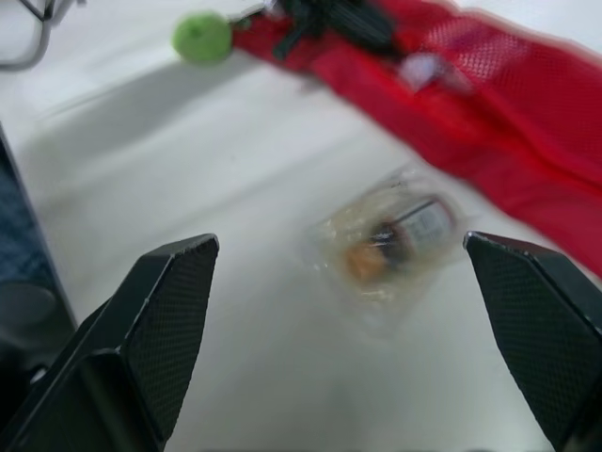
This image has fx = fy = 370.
Operator: How far is point (429, 199) from point (536, 210)? Report lengths in centimeters.
Robot: 5.7 cm.
Operator: How far is point (277, 91) from point (331, 210)? Report lengths in centimeters.
Robot: 13.5 cm.
Operator: How far is point (569, 201) from point (71, 186)? Report lengths in centimeters.
Robot: 31.5 cm.
Operator: Point (536, 210) is less than 9.5 cm from camera, true? Write 1 for yes and 0 for no.
Robot: 0
Operator: How far away does point (233, 229) sit from the point where this was shot? Report lengths in centimeters.
Robot: 22.3 cm.
Operator: Relative to the camera, is point (277, 91) nearer than point (569, 201)? Write 1 for yes and 0 for no.
Robot: 0
Operator: Where along the depth axis is point (71, 186), counting from the camera? Report lengths in centimeters.
Robot: 25.7 cm.
